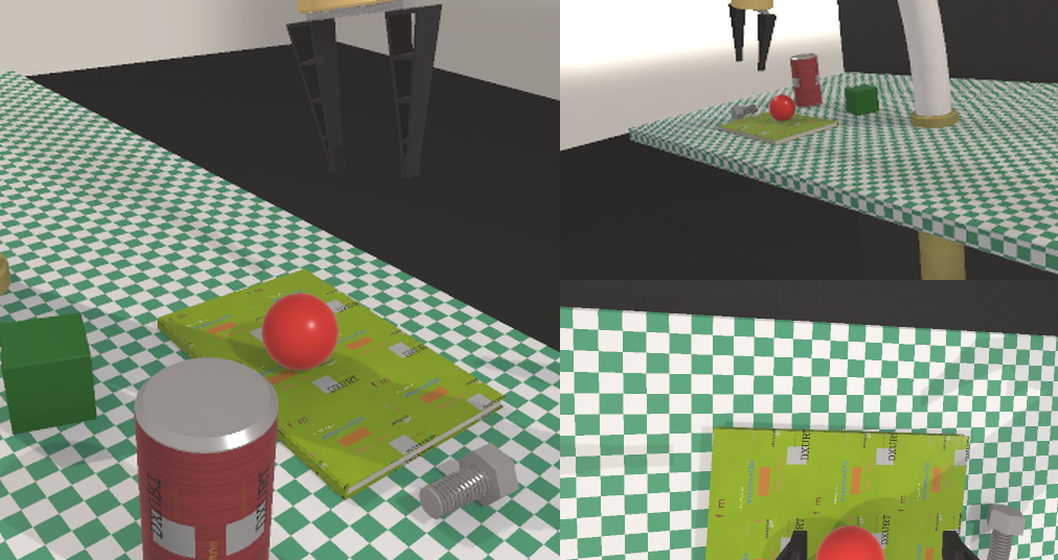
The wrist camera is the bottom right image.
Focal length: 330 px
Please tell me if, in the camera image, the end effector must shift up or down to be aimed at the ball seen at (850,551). Nudge it down.
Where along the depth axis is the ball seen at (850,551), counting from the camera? The ball seen at (850,551) sits about 25.0 cm away.
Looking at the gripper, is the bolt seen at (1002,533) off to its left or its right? My answer: right.
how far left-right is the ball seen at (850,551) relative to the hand About 1.3 cm to the left, I think.
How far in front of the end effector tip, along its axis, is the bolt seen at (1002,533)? Approximately 15.4 cm.
